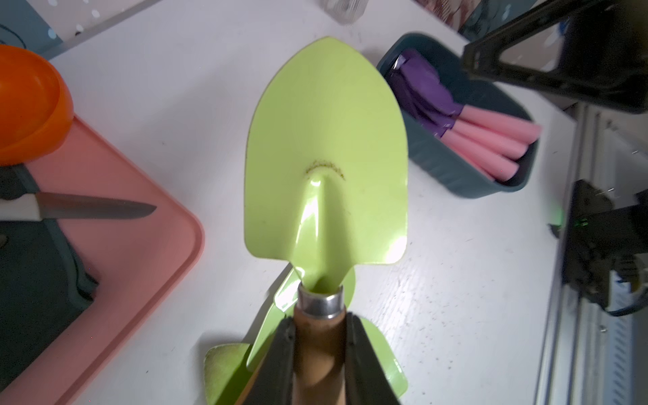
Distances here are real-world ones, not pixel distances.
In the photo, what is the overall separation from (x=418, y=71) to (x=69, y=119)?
1.407 ft

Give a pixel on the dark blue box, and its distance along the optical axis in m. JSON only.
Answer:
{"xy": [466, 176], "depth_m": 0.299}

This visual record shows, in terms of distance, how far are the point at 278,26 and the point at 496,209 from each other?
1.473 ft

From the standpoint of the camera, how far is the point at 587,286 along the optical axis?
32.9 centimetres

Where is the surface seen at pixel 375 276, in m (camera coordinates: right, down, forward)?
(0.068, 0.091, 0.278)

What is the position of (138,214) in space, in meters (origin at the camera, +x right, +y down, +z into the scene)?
(-0.192, 0.017, 0.240)

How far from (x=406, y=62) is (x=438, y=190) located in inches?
7.45

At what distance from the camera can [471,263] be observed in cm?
31.4

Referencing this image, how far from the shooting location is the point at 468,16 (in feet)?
1.679

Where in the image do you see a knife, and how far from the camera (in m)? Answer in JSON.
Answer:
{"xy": [88, 208], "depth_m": 0.230}

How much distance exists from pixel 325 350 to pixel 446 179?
0.317 m

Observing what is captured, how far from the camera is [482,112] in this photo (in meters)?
0.329

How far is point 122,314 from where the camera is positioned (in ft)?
0.695

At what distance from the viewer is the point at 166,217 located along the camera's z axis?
246 mm

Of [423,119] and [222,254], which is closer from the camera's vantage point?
[222,254]

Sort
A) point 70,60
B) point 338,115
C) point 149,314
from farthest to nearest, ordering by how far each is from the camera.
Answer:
point 70,60 → point 149,314 → point 338,115

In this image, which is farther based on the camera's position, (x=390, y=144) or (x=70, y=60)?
(x=70, y=60)

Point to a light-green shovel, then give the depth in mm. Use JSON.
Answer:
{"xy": [326, 157], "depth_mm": 84}

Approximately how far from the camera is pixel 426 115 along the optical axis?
0.328 meters

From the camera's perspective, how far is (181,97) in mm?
300
